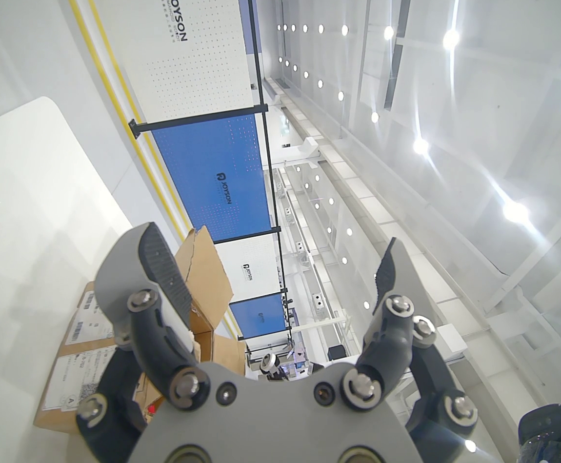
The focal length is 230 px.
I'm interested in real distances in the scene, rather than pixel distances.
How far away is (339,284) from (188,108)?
8.927 metres

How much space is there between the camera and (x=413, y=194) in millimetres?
8307

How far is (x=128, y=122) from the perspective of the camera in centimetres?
185.7

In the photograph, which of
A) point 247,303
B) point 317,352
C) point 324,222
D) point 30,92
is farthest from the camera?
point 324,222

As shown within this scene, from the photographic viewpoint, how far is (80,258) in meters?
0.427

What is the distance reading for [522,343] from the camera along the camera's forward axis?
20.310 ft

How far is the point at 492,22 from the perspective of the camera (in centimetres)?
460.7

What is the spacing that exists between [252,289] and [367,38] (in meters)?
10.072

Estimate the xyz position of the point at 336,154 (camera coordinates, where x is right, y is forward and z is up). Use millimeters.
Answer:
(2708, 11260, 3739)

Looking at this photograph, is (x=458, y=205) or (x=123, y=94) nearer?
(x=123, y=94)

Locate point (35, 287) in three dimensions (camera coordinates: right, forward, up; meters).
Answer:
(-0.369, 0.326, -0.085)

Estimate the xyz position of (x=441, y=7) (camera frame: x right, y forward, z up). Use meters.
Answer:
(4.313, 5.608, 6.010)

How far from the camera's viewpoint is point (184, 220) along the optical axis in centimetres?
270.9

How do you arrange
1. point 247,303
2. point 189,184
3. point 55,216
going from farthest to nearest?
point 247,303 → point 189,184 → point 55,216

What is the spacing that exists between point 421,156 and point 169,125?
8.496 metres

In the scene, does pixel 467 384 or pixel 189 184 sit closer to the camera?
pixel 189 184

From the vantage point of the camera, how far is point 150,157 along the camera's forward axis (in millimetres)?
2161

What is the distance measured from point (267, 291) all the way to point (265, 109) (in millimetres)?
2758

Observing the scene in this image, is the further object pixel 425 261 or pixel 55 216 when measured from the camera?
pixel 425 261

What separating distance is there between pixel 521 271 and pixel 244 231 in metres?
7.673

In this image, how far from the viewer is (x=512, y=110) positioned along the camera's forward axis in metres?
5.046

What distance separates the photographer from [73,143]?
0.452m

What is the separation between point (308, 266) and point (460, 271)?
17.525 ft
